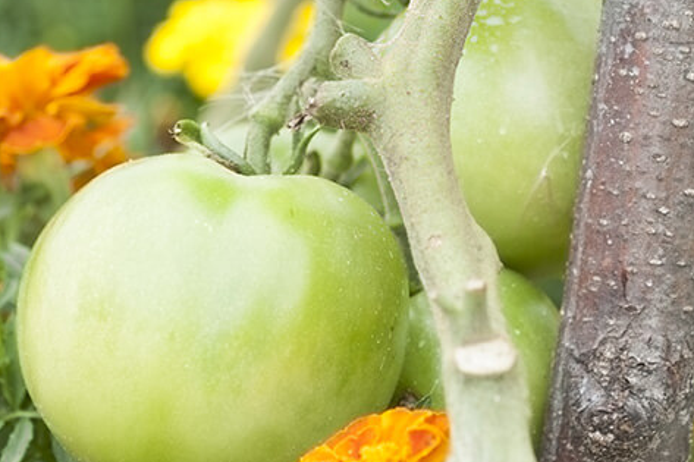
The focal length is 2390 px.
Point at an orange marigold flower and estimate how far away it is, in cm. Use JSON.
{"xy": [24, 112], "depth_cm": 53.7}
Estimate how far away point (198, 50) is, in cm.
74.0
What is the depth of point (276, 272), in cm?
42.2
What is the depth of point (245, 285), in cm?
42.1
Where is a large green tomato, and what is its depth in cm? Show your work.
Position in the image: (209, 326)
Opposite edges: (24, 373), (405, 279)
Size in the image = sqrt((405 - 24)**2 + (373 - 279)**2) = 392 px
Actual size ~ 7.0 cm
Depth = focal length * actual size / size in the image = 2390 * 7.0 / 392 = 42.7 cm
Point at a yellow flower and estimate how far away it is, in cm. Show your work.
Position in the image: (217, 35)
Opposite edges: (144, 57), (311, 8)
Size in the image = sqrt((311 - 144)**2 + (57 - 8)**2) = 174 px
Actual size ~ 5.4 cm
Depth = focal length * actual size / size in the image = 2390 * 5.4 / 174 = 74.2 cm
